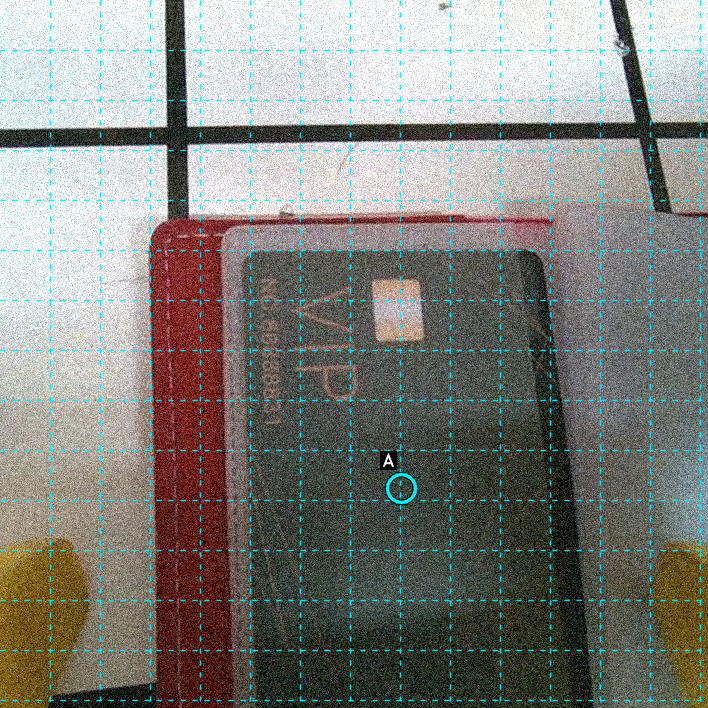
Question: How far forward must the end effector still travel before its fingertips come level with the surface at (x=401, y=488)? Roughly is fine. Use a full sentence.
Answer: Measured along the approach axis, the fingertips are short of the surface at (x=401, y=488) by 1 centimeter.

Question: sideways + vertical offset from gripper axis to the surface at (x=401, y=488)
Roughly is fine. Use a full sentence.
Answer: For the TCP to aim directly at the surface at (x=401, y=488), the required in-plane correction is 1 centimeter to the right and 1 centimeter up.

